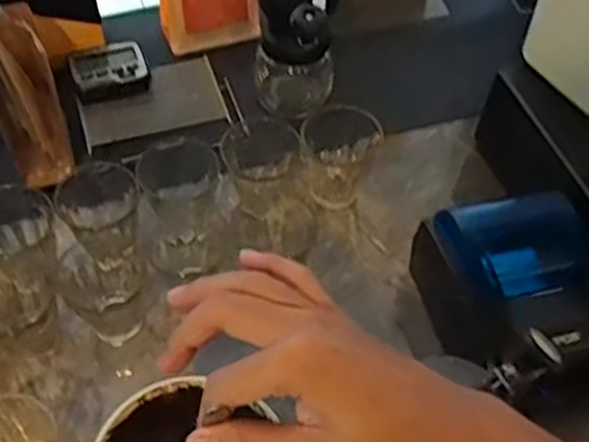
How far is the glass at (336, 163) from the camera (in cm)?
72.8
